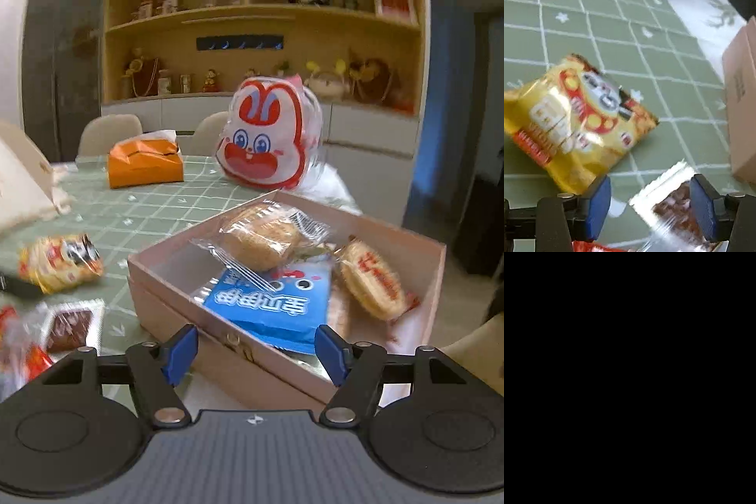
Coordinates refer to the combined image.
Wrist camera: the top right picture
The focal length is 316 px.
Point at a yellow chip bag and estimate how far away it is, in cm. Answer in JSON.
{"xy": [568, 122], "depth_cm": 17.1}
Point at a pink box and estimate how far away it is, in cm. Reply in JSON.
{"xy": [754, 113], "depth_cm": 25.4}
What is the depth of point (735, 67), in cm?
33.3
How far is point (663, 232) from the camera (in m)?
0.182
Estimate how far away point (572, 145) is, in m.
0.167
